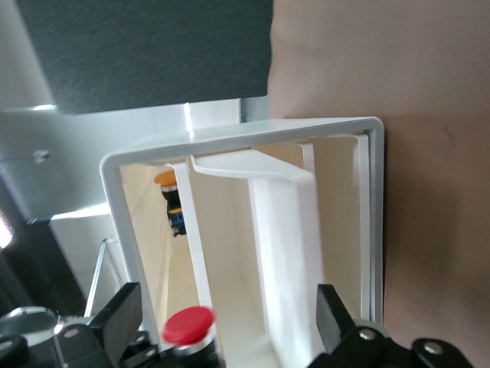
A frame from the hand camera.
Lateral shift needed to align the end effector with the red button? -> Left: 0.035 m.
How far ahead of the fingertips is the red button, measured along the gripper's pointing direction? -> 0.056 m.
